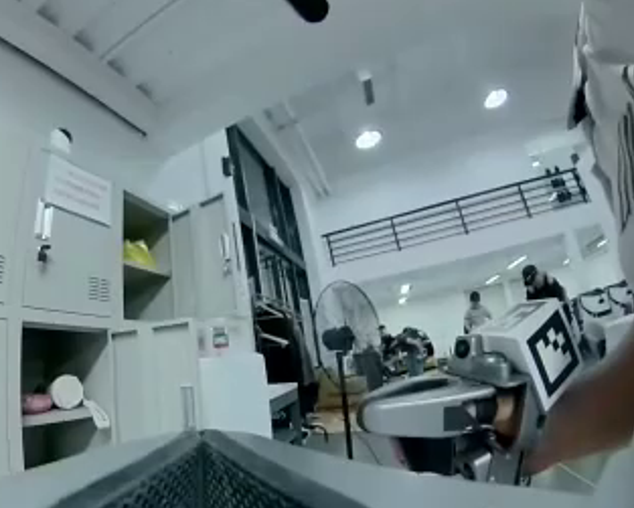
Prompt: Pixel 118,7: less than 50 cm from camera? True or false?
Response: false

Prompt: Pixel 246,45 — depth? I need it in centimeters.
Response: 158.4 cm

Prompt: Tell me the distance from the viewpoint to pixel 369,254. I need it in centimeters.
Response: 701.1 cm

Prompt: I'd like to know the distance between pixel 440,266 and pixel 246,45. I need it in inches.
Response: 238.2 in

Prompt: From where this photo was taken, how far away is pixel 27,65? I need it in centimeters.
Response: 92.8 cm

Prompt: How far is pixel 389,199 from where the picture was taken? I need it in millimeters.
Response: 7081 mm

